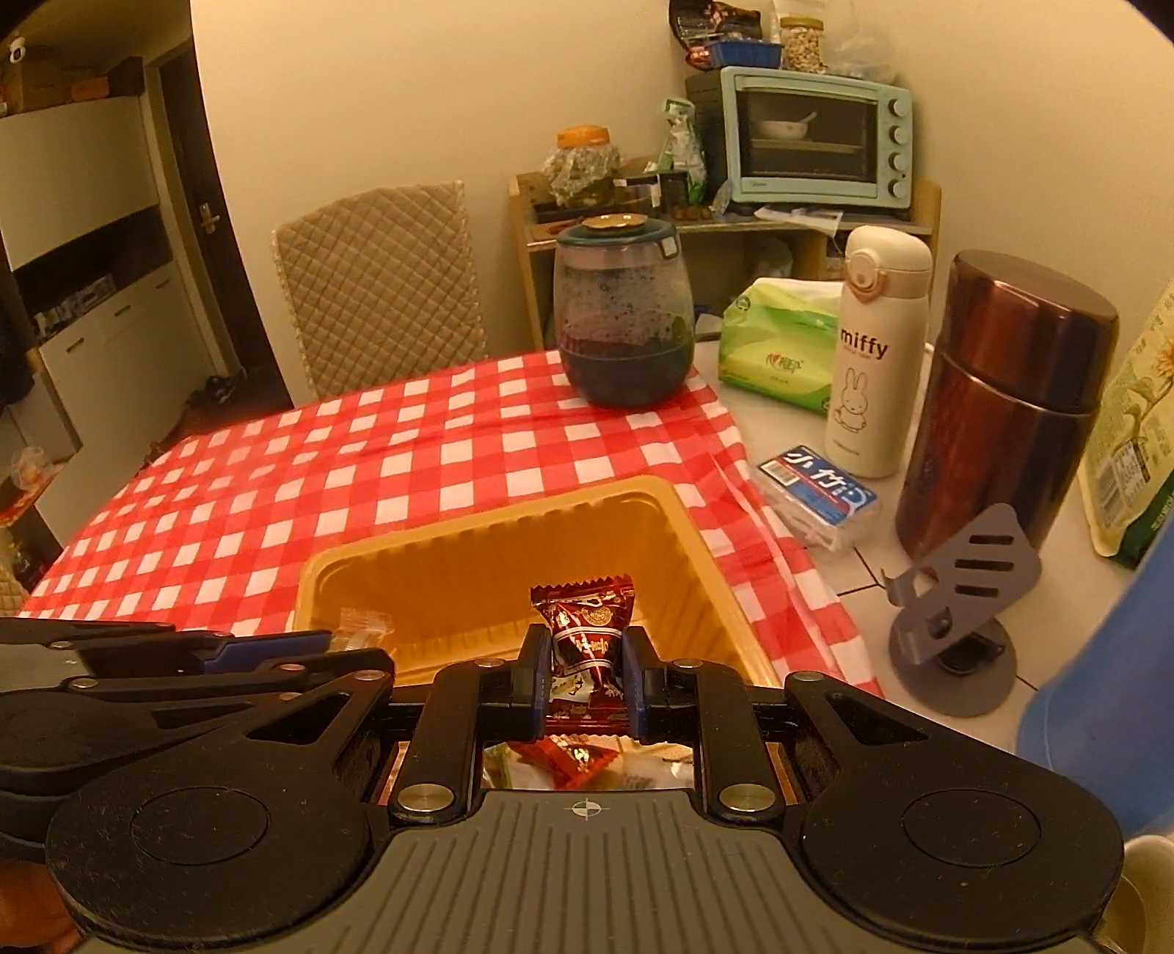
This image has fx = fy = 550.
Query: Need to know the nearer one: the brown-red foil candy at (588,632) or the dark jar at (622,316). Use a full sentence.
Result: Of the brown-red foil candy at (588,632) and the dark jar at (622,316), the one in front from the camera's view is the brown-red foil candy.
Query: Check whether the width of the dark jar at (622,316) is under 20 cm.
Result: Yes
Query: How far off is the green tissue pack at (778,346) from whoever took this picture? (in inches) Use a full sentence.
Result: The distance from the camera to the green tissue pack at (778,346) is 18.2 in.
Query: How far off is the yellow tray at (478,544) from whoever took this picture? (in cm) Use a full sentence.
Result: The estimated depth of the yellow tray at (478,544) from the camera is 29.7 cm.
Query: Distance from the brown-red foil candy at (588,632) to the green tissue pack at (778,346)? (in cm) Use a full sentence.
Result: The direct distance between the green tissue pack at (778,346) and the brown-red foil candy at (588,632) works out to 41.1 cm.
